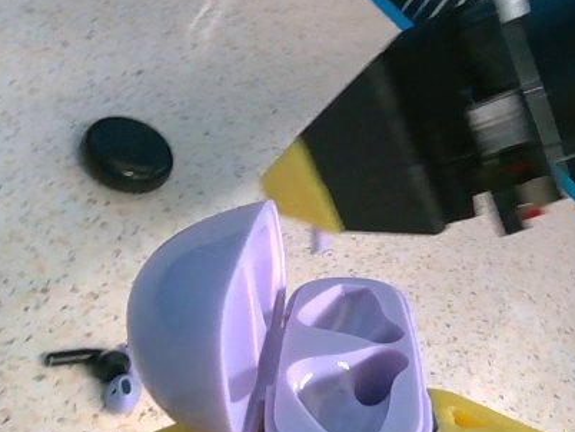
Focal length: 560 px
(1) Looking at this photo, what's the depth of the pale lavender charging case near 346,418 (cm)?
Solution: 6.7 cm
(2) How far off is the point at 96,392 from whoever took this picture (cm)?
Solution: 24.0 cm
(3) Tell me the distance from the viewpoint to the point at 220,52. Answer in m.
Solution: 0.446 m
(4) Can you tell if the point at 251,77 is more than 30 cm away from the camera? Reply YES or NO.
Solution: YES
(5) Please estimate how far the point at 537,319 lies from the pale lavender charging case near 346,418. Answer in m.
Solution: 0.416 m
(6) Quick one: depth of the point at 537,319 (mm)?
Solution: 431 mm
